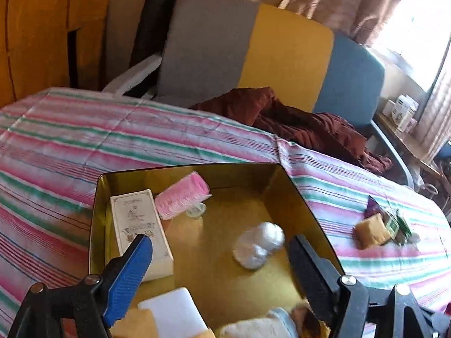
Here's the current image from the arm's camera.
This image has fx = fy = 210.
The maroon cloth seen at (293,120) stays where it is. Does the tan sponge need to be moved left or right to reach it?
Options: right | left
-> left
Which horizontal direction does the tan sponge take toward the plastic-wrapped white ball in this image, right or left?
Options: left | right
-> left
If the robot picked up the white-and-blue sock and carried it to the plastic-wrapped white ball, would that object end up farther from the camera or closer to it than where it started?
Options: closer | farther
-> farther
